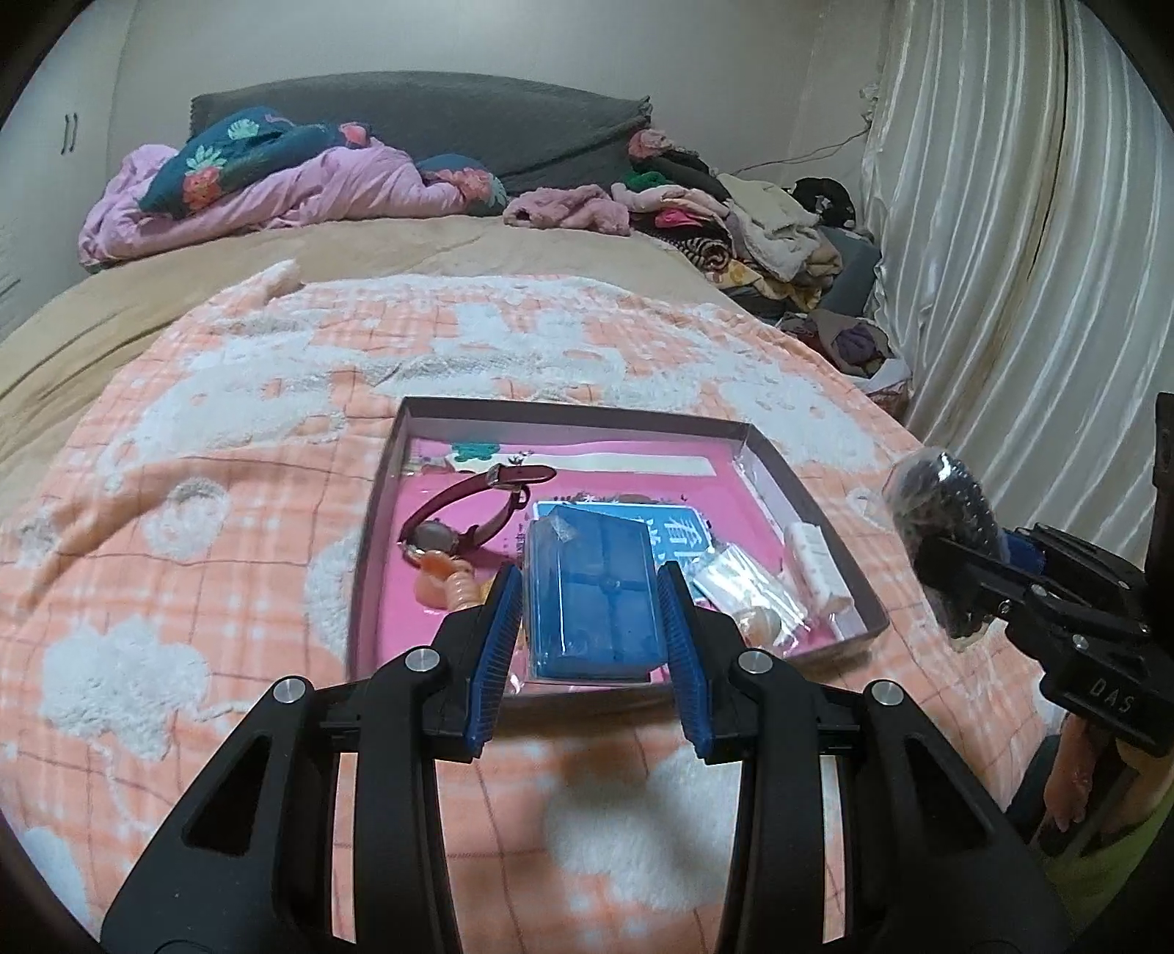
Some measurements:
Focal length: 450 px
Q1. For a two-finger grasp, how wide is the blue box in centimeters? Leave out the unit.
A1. 3.1

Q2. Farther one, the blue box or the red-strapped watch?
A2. red-strapped watch

